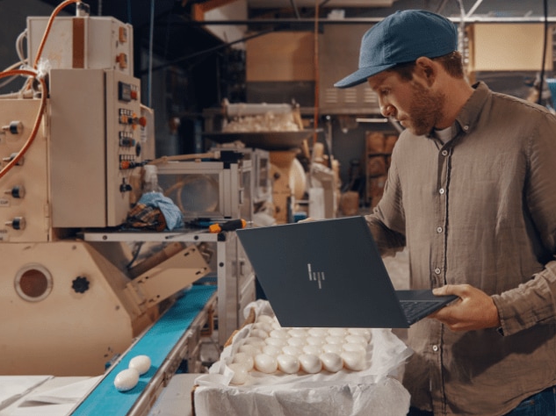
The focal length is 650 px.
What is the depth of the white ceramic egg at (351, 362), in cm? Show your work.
Opposite edges: (341, 359), (366, 359)
Physical size ≈ 6.8 cm
Apparent size = 366 − 341 = 25 px
Distance from the camera = focal length × physical size / apparent size = 650 × 6.8 / 25 = 176.8 cm
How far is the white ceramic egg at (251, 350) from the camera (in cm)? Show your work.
Opposite edges: (239, 347), (261, 353)
Physical size ≈ 6.5 cm
Apparent size = √((261 − 239)² + (353 − 347)²) = 23 px
Distance from the camera = focal length × physical size / apparent size = 650 × 6.5 / 23 = 183.7 cm
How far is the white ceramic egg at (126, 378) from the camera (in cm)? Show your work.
Opposite edges: (113, 379), (139, 379)
Physical size ≈ 7.3 cm
Apparent size = 139 − 113 = 26 px
Distance from the camera = focal length × physical size / apparent size = 650 × 7.3 / 26 = 182.5 cm
